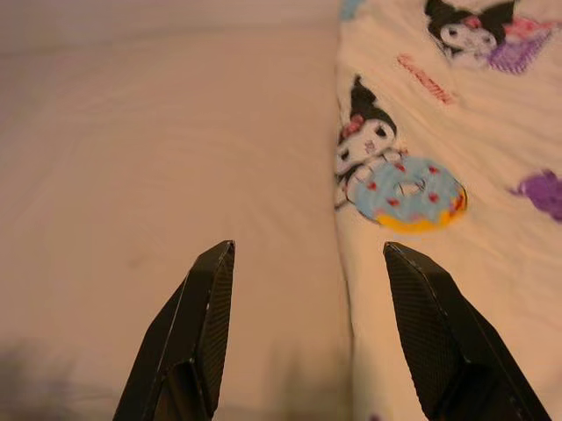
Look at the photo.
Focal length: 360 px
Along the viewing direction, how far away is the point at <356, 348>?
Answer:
about 343 mm
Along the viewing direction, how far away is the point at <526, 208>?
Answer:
about 436 mm
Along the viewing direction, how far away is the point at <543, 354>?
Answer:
about 321 mm
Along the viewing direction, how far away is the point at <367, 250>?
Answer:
about 398 mm
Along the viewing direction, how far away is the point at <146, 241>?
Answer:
about 474 mm
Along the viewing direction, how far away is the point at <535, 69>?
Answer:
about 604 mm
